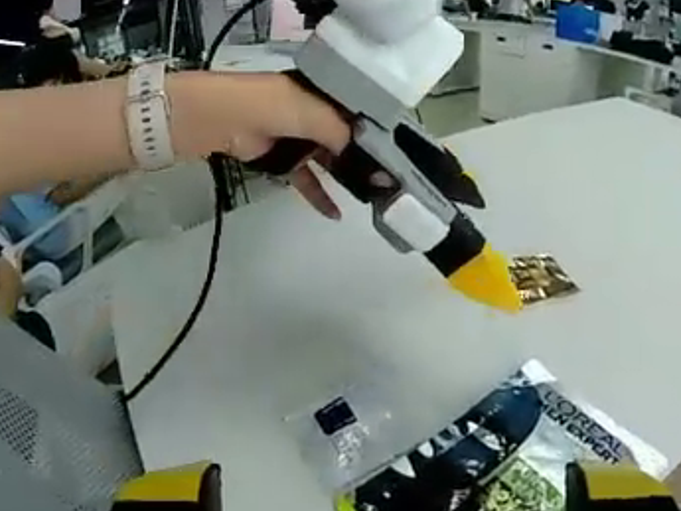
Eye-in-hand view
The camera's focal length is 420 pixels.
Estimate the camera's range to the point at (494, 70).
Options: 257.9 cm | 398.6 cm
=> 257.9 cm
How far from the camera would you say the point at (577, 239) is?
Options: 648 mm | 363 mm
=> 363 mm
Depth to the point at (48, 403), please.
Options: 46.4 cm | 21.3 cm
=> 21.3 cm
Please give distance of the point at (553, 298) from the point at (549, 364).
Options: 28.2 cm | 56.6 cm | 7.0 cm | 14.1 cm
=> 7.0 cm
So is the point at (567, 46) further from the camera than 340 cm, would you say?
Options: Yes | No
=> No
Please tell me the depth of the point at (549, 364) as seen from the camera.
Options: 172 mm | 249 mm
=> 249 mm
